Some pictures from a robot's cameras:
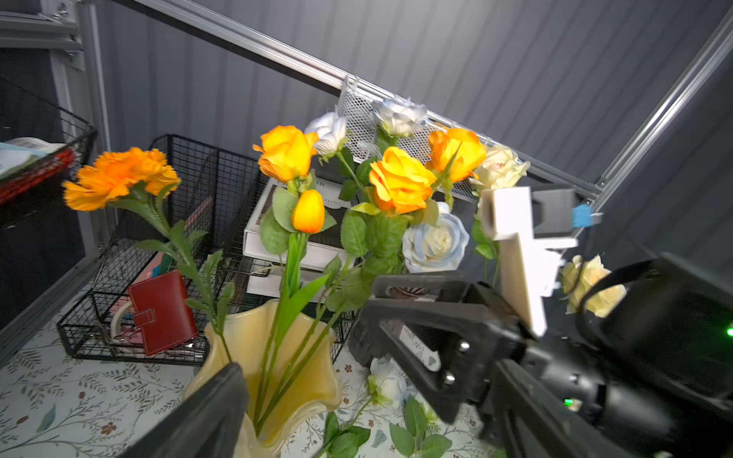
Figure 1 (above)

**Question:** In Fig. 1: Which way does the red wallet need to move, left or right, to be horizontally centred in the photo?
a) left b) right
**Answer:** b

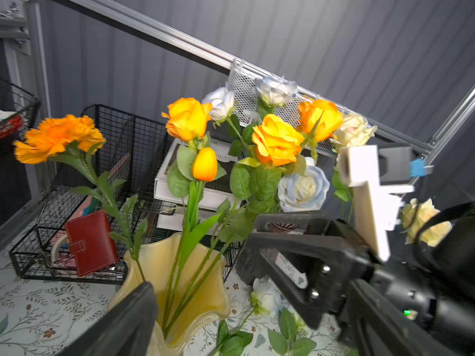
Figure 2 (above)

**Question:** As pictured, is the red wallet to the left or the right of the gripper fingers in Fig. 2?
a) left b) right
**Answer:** a

